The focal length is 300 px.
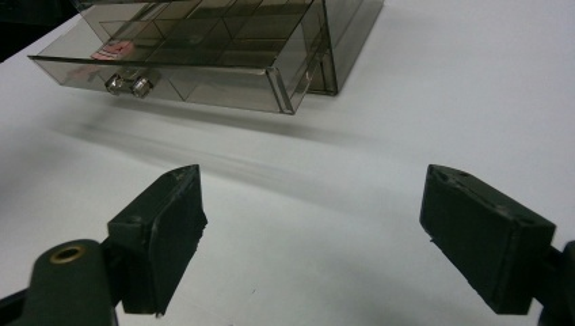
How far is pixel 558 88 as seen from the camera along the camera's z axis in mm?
165

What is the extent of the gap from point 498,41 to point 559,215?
0.135 m

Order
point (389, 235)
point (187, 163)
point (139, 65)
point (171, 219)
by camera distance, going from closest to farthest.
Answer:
1. point (171, 219)
2. point (389, 235)
3. point (139, 65)
4. point (187, 163)

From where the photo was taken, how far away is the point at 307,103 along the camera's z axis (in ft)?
0.686

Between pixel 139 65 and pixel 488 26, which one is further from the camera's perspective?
pixel 488 26

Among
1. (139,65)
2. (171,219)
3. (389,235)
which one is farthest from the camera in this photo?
(139,65)

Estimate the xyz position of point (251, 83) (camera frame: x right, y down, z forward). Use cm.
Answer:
(-1.7, -4.0, 14.7)

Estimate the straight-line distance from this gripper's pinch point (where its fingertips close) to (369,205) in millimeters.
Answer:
51

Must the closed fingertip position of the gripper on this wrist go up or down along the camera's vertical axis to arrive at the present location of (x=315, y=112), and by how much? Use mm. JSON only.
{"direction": "up", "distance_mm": 43}

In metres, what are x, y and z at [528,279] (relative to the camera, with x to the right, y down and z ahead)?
(0.052, 0.025, 0.063)

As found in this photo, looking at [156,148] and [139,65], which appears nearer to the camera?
[139,65]

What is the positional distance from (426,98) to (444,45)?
0.059 m

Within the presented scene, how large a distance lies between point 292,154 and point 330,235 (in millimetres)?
60

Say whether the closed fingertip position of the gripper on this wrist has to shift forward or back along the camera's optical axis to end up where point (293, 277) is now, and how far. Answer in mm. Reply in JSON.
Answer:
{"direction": "forward", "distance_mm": 23}

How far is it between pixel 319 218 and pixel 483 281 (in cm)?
8.7

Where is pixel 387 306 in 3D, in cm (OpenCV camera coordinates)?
(4.1, 5.8, 11.9)

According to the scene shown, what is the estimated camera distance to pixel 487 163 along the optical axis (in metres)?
0.147

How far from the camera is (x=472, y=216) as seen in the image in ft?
0.235

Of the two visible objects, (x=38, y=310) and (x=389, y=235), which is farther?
(x=389, y=235)

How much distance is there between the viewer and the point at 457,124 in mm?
167

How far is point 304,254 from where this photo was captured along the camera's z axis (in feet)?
0.463

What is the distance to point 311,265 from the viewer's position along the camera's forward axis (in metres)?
0.137

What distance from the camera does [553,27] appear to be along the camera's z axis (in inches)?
7.72

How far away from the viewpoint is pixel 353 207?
150mm

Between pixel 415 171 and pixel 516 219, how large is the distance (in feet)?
0.312

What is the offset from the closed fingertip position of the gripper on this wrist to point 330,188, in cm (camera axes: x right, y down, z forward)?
(1.5, 0.5, 4.9)

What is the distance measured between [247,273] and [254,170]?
0.208ft
